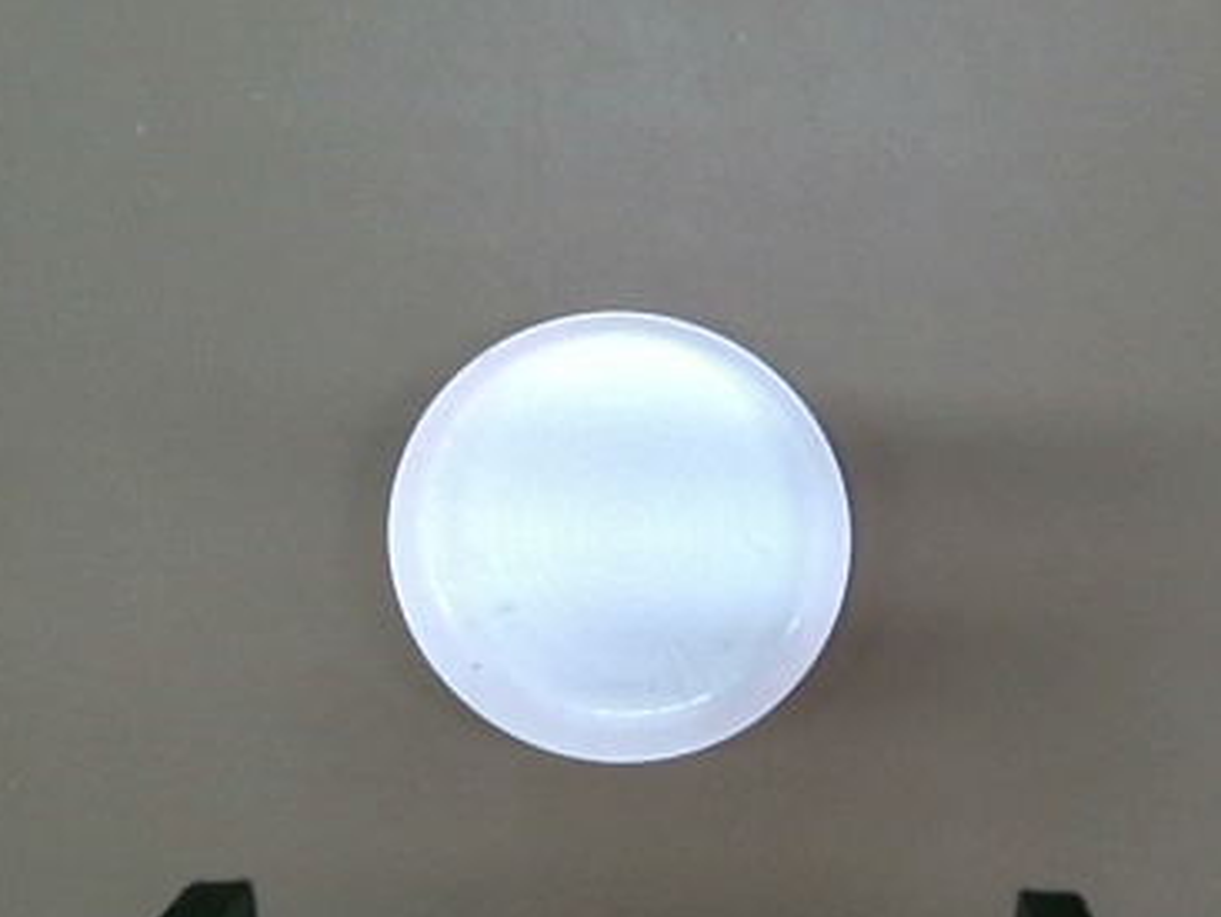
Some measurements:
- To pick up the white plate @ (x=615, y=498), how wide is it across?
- ~18.5 cm
